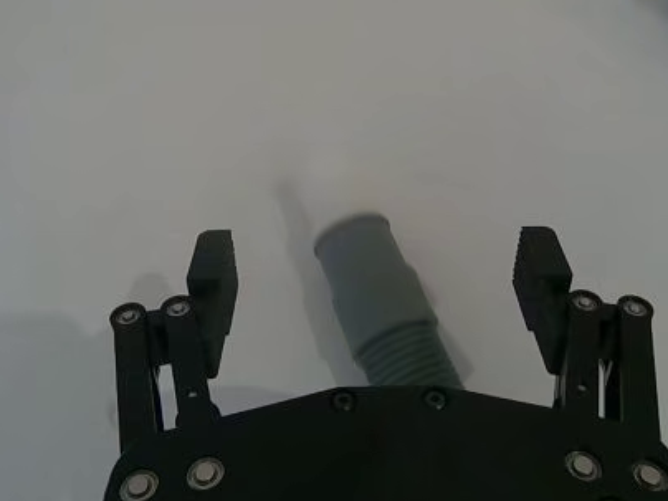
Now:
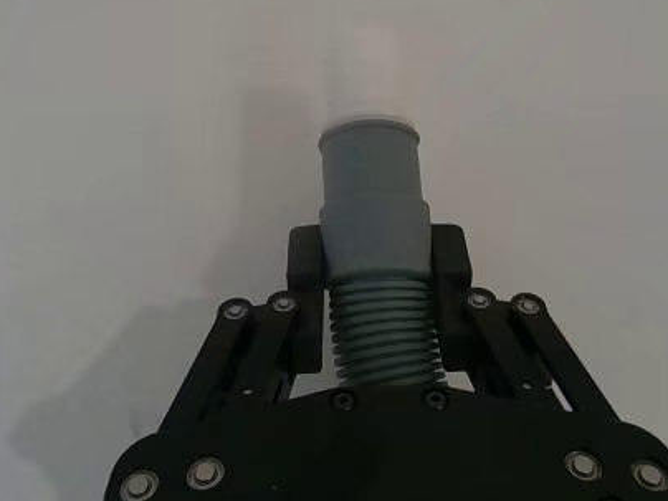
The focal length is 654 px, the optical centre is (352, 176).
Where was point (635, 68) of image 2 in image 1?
[521, 12]
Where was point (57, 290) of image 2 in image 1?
[18, 308]
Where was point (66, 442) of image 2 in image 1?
[41, 429]
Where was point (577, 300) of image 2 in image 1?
[474, 237]
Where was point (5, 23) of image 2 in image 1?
out of view
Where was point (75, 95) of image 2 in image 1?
[14, 140]
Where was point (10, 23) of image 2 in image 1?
out of view
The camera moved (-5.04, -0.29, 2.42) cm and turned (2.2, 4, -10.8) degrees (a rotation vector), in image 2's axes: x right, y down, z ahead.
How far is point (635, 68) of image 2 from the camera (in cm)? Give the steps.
Same point in image 1: (521, 12)
Lens distortion: small
With the camera's turn undone = (521, 12) rotated by (-2.2, -4, 10.8) degrees = (497, 70)
Shift in x = 497 - 635 = -138 px
Pixels from centre = 497 - 352 = 145 px
Depth = (focal length * move right - pixels from centre * move ahead) / shift = (654 * (-5.04) - 145 * 2.42) / (-138) = (-3296.16 - 350.9) / (-138) = -3647.06 / (-138) = 26.4 cm
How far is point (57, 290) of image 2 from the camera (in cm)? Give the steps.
Same point in image 1: (18, 308)
Lens distortion: small
With the camera's turn undone = (18, 308) rotated by (-2.2, -4, 10.8) degrees = (-67, 267)
Shift in x = -67 - 57 = -124 px
Pixels from centre = -67 - 352 = -419 px
Depth = (focal length * move right - pixels from centre * move ahead) / shift = (654 * (-5.04) - (-419) * 2.42) / (-124) = (-3296.16 - (-1013.98)) / (-124) = -2282.18 / (-124) = 18.4 cm
